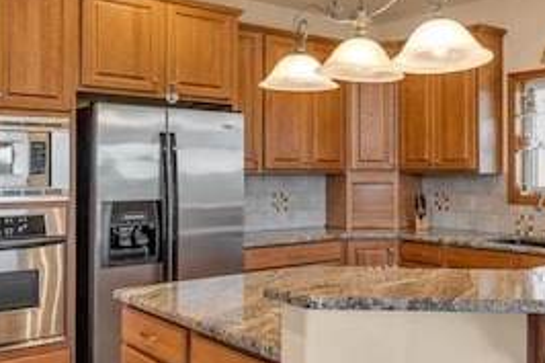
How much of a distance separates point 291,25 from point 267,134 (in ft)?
3.66

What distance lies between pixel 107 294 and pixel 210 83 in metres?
1.39

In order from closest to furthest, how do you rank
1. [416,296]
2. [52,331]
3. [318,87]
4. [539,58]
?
[416,296] → [318,87] → [52,331] → [539,58]

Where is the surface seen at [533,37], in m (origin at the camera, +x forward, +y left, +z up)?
(4.46, -1.86, 1.02)

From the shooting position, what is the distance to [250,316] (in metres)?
2.11

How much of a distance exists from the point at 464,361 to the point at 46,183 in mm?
2620

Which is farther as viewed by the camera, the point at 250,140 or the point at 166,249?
the point at 250,140

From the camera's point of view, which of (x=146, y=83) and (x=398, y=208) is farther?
(x=398, y=208)

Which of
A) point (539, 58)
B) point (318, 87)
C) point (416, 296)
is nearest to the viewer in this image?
point (416, 296)

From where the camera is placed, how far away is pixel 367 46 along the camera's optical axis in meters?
2.23

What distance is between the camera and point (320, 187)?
546 cm

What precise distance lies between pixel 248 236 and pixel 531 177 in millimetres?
2085

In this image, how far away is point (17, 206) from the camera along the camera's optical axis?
361 centimetres

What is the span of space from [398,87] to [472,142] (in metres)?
0.84

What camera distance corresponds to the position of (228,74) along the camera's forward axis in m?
4.30

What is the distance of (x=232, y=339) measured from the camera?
1.93m

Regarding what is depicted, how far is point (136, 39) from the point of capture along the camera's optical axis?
13.0 ft

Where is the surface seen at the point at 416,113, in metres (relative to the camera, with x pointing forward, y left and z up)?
(4.97, -1.12, 0.52)

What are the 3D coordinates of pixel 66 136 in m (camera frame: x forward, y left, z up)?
(3.74, 1.07, 0.25)

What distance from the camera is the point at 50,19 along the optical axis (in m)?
3.72

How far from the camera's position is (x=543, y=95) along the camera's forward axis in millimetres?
4491

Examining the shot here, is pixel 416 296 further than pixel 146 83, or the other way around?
pixel 146 83

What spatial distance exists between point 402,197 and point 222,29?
200 centimetres
